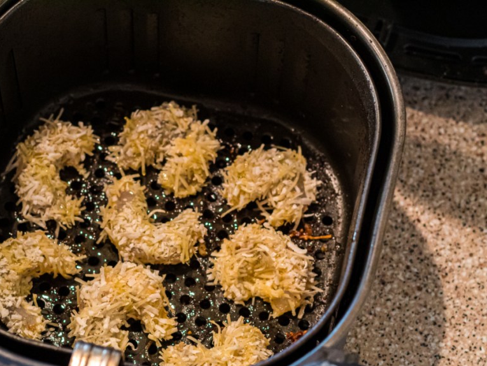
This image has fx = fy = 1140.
[request] Would you say the coconut shrimp located at 48,168 sits under 100 cm away from the camera?
[reply] yep
[request] Say the depth of the perforated basket bottom. Answer in cm. No need to be exact.
[reply] 64 cm
[request] Depth reading at the spot at pixel 52,1? Answer in cm. No need to be exact.
[reply] 61 cm
[request] please estimate depth for the spot at pixel 205,162
Answer in cm. No need to be exact.
[reply] 64 cm
[request] From this vantage point, how far off is the spot at pixel 161,319? Answer in cm. No need to be exact.
[reply] 58 cm
[request] depth from camera for the spot at pixel 480,43
Answer in cm. No need to be exact.
[reply] 66 cm
